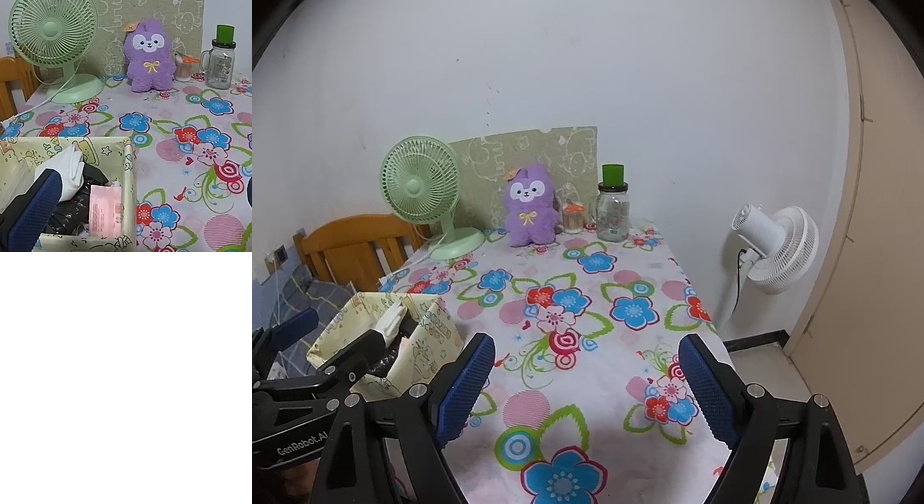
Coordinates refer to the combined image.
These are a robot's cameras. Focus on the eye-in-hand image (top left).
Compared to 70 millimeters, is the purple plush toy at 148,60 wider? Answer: yep
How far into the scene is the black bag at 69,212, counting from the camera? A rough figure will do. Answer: about 225 millimeters
